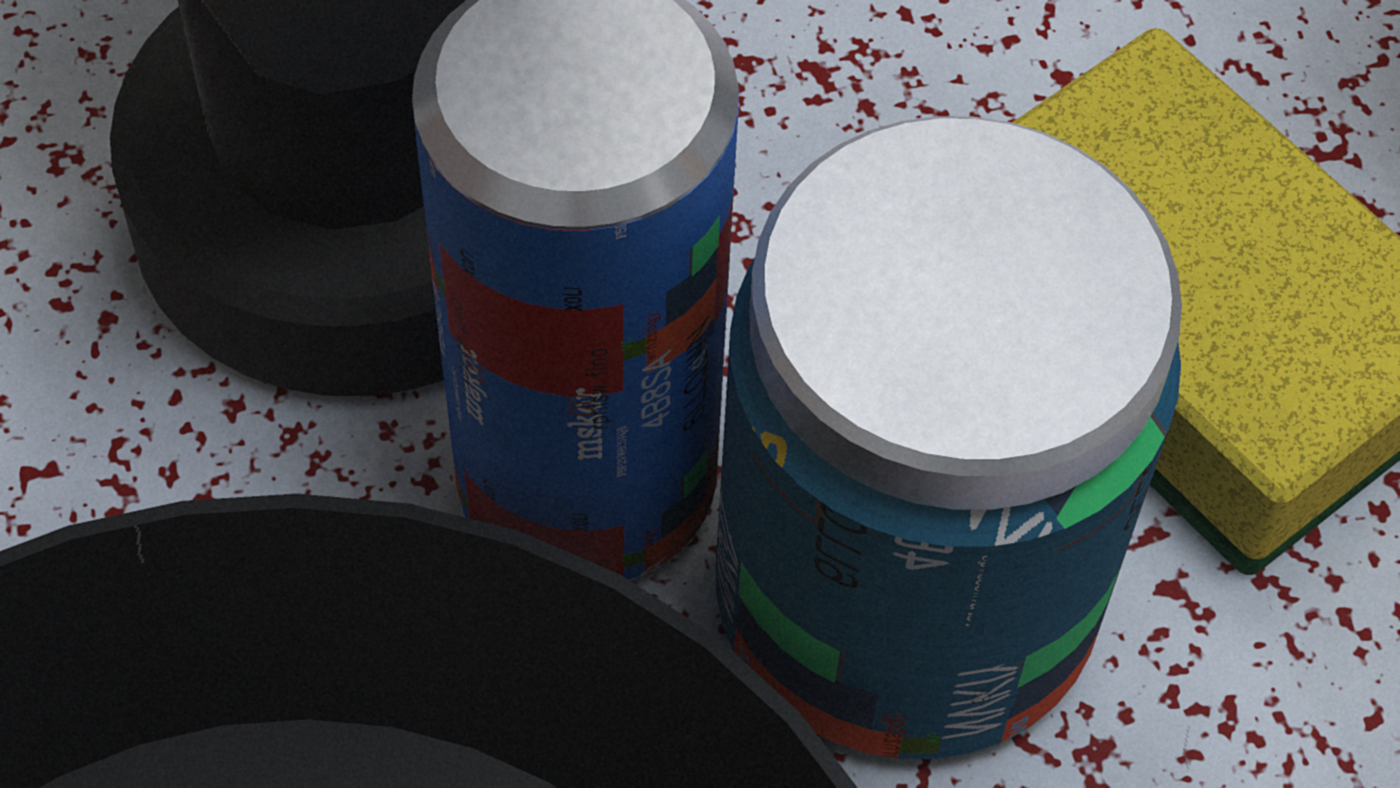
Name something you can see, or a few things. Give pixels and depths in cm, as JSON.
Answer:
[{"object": "sponge", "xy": [1250, 299], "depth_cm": 53.1}]

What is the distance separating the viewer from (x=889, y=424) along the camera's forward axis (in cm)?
42.1

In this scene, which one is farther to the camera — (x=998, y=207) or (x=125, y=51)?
(x=125, y=51)

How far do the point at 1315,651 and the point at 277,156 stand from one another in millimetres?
226

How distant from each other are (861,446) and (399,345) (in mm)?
143

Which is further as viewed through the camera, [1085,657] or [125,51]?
[125,51]

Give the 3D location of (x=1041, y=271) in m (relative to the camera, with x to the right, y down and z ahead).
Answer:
(0.056, -0.020, 0.437)

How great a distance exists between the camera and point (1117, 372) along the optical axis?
427 mm

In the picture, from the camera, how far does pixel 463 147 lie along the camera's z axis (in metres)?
0.421

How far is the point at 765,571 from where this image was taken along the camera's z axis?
1.556ft

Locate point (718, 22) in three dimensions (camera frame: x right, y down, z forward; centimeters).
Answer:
(0.4, -8.5, 60.6)

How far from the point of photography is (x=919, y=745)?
0.502 metres

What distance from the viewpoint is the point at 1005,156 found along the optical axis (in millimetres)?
449

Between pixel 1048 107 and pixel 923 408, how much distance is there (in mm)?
150

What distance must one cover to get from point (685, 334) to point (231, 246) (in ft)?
0.380

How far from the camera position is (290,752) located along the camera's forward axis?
0.508m

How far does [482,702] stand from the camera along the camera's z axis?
503 millimetres

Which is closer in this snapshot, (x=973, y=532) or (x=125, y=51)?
(x=973, y=532)
